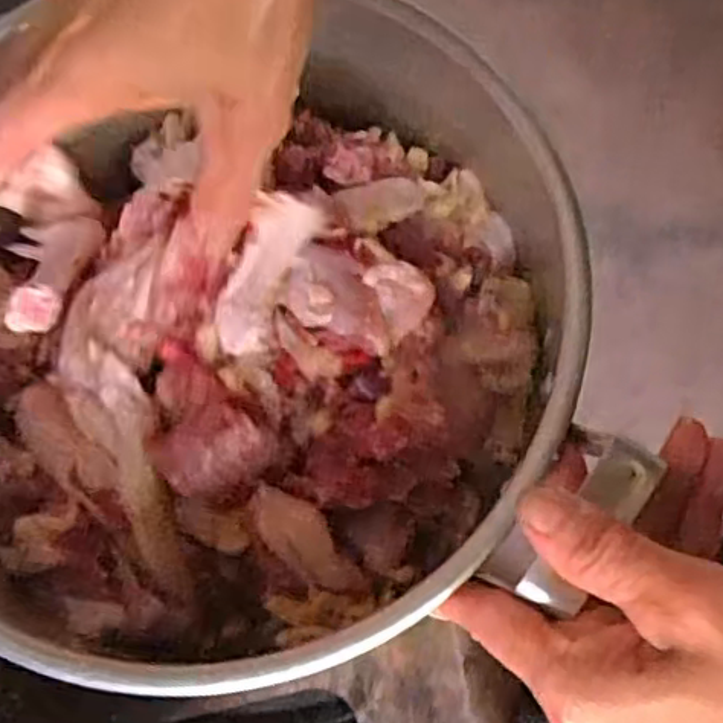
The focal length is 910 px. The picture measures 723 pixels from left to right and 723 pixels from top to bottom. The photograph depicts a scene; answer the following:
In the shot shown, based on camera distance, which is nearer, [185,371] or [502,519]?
[502,519]

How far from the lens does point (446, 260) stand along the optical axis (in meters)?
0.392

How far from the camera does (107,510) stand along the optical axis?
359 millimetres

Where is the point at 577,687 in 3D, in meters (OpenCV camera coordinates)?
(0.059, 0.089, 0.236)

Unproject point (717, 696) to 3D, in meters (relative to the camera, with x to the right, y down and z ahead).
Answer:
(0.092, 0.086, 0.219)

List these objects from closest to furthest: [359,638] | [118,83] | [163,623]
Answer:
[359,638] < [118,83] < [163,623]

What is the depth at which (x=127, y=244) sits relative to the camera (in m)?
0.396

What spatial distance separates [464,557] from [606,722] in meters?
0.074

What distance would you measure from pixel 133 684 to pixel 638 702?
15.7cm

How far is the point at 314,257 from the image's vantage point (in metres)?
0.367

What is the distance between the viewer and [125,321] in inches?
14.63

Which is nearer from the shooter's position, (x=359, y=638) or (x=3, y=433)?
(x=359, y=638)

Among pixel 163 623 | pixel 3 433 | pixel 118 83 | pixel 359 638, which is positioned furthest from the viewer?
pixel 3 433

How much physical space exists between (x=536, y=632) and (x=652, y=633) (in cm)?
3.6

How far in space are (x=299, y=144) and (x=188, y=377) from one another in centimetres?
12.3

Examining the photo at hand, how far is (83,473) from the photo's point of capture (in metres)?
0.363

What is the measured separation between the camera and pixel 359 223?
0.379 m

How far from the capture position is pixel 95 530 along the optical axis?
357 millimetres

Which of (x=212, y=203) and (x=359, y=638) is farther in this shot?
(x=212, y=203)

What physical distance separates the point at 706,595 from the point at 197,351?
0.222 meters

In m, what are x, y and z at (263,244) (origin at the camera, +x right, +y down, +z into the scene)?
(-0.037, -0.043, 0.355)

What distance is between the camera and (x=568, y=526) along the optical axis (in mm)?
257
